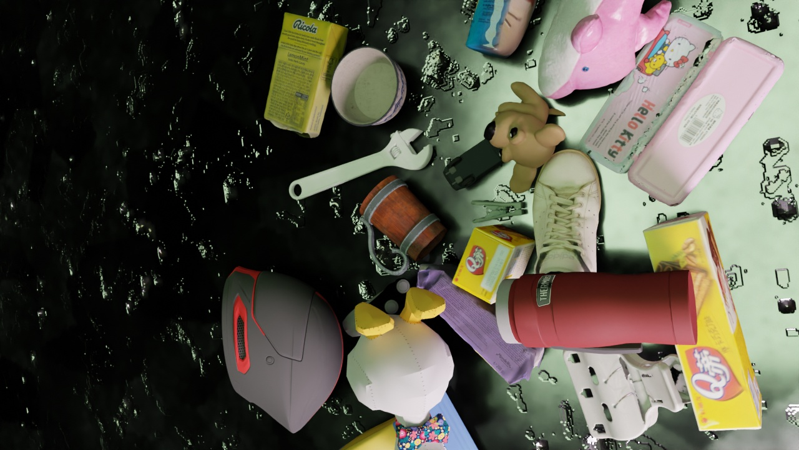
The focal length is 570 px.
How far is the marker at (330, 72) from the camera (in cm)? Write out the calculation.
Edges: (347, 31), (325, 111)
Real span across the view ≈ 13.2 cm
Apparent span = sqrt((347 - 325)^2 + (111 - 31)^2) = 83 px
Depth = focal length * real span / apparent span = 570 * 13.2 / 83 = 90.7 cm
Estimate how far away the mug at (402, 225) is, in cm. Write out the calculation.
Edges: (365, 198), (422, 258)
Real span across the view ≈ 12.4 cm
Apparent span = sqrt((422 - 365)^2 + (258 - 198)^2) = 83 px
Depth = focal length * real span / apparent span = 570 * 12.4 / 83 = 85.2 cm
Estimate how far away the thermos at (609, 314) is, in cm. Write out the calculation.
Edges: (496, 311), (695, 308)
Real span across the view ≈ 22.2 cm
Apparent span = sqrt((695 - 496)^2 + (311 - 308)^2) = 199 px
Depth = focal length * real span / apparent span = 570 * 22.2 / 199 = 63.6 cm
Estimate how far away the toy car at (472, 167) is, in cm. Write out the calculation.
Edges: (448, 182), (499, 149)
Real span across the view ≈ 8.7 cm
Apparent span = sqrt((499 - 448)^2 + (182 - 149)^2) = 61 px
Depth = focal length * real span / apparent span = 570 * 8.7 / 61 = 81.3 cm
